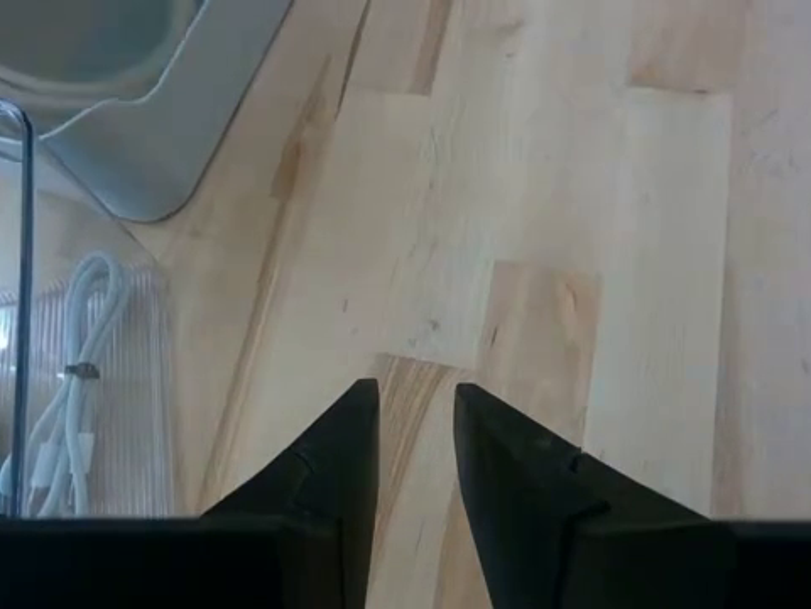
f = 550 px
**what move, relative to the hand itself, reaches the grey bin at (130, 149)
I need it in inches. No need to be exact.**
left: 4; up: 2; forward: 5

